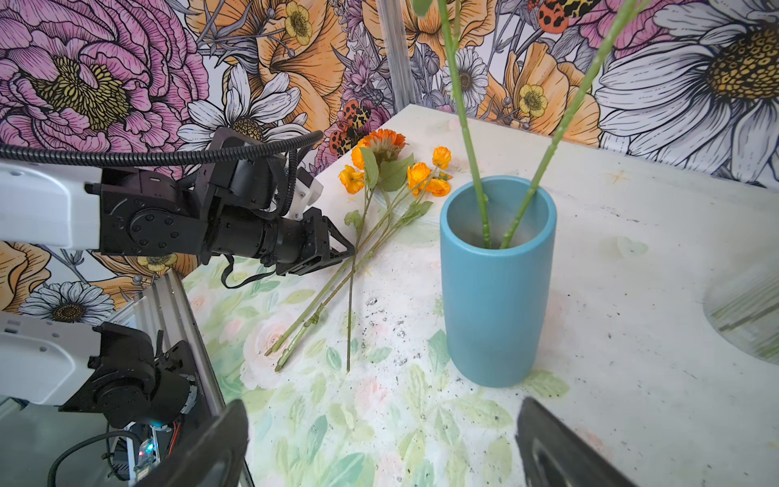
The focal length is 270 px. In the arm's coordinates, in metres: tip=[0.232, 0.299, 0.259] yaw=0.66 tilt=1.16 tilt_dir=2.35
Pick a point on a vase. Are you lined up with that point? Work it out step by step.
Vase: at (498, 287)
Spot straight below the gripper: (443, 467)
Error right in the image ≈ 0.064 m
Error up in the image ≈ 0.079 m
Image right, in the arm's axes = (cos(yaw), sin(yaw)) = (cos(0.66), sin(0.66)) = (0.790, 0.613)
Image up, in the arm's axes = (-sin(yaw), cos(yaw)) = (-0.613, 0.790)
Move = error right · image right + error up · image up = 0.064 · (0.790, 0.613) + 0.079 · (-0.613, 0.790) = (0.002, 0.102) m
New position = tip + move = (0.232, 0.299) + (0.002, 0.102) = (0.234, 0.401) m
Length of the move = √(0.002² + 0.102²) = 0.102 m
Lined up (within 0.02 m)? 0.102 ≥ 0.02, so no
